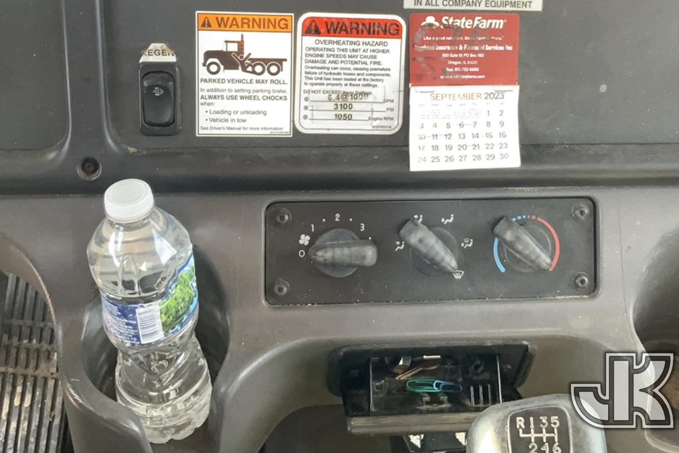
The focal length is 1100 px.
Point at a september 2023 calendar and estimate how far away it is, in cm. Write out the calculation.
Pixel: (464, 90)
Edges: (462, 168), (464, 13)
Apparent size = sqrt((464 - 462)^2 + (168 - 13)^2) = 155 px
True size: about 12.8 cm
Distance = focal length * true size / apparent size = 1100 * 12.8 / 155 = 90.8 cm
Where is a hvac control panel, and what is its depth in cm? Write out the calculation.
Pixel: (430, 249)
Edges: (265, 256), (592, 246)
Apparent size = sqrt((592 - 265)^2 + (256 - 246)^2) = 327 px
True size: about 27.1 cm
Distance = focal length * true size / apparent size = 1100 * 27.1 / 327 = 91.2 cm
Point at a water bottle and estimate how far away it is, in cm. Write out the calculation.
Pixel: (151, 312)
Edges: (125, 181), (174, 436)
Apparent size = sqrt((174 - 125)^2 + (436 - 181)^2) = 260 px
True size: about 20.3 cm
Distance = focal length * true size / apparent size = 1100 * 20.3 / 260 = 85.9 cm
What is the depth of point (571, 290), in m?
0.921
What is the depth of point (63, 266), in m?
0.876
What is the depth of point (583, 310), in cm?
91.6
